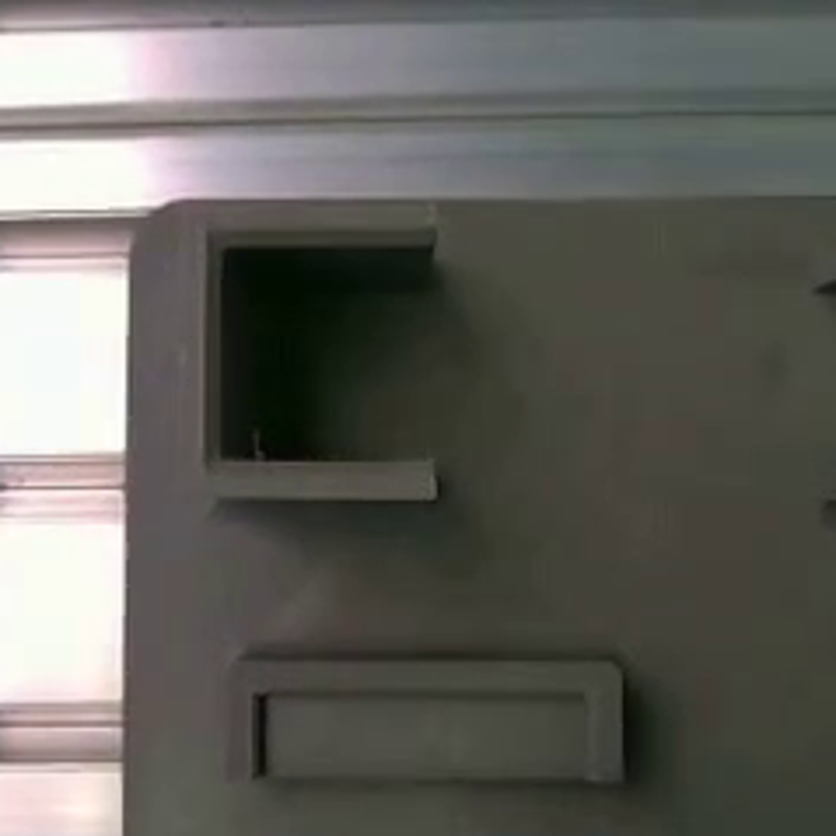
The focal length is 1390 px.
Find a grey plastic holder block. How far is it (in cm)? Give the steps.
Position in the image: (316, 722)
Edge pixels: (236, 720), (620, 720)
Size in pixels = 620 - 236 = 384 px
Real size ~ 5.6 cm
Distance = focal length * real size / size in pixels = 1390 * 5.6 / 384 = 20.3 cm
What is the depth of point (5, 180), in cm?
22.9
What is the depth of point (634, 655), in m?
0.21
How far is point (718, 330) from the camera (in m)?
0.22
